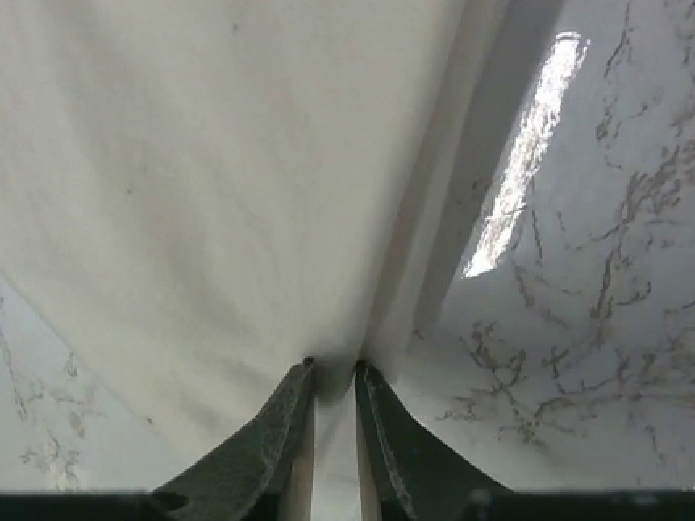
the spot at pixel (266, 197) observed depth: 0.159 m
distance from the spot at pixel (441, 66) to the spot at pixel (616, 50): 0.031 m
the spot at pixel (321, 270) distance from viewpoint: 0.153 m
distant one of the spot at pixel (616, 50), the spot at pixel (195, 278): the spot at pixel (195, 278)
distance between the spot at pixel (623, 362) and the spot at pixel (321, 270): 0.070 m
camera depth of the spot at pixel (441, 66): 0.123 m
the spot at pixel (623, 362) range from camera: 0.120 m
